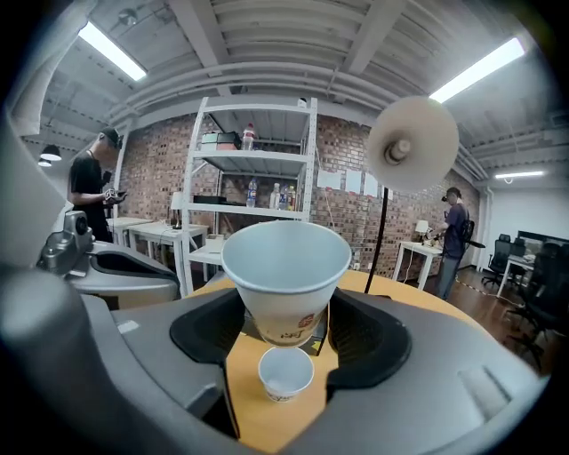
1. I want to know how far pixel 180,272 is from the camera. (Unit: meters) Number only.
0.994
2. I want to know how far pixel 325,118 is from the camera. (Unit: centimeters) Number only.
142.9
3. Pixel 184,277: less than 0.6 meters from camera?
No.
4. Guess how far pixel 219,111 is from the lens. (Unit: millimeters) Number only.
836
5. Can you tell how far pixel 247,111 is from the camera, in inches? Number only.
35.2
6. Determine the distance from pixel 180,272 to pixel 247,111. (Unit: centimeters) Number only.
152.3
